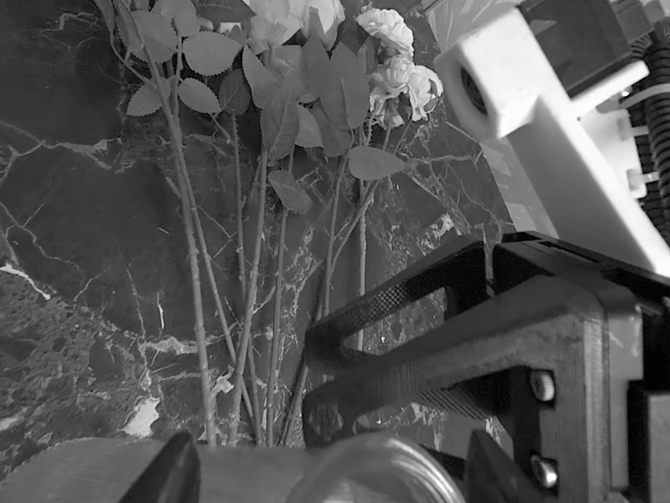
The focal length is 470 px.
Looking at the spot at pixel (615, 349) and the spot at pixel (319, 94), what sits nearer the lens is the spot at pixel (615, 349).
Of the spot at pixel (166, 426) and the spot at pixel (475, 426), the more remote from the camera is the spot at pixel (475, 426).
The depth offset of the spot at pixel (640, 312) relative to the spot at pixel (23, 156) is -13.3 cm.
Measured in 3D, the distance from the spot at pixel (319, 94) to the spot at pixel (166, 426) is 27.4 cm.
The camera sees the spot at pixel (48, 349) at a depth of 24.3 cm.
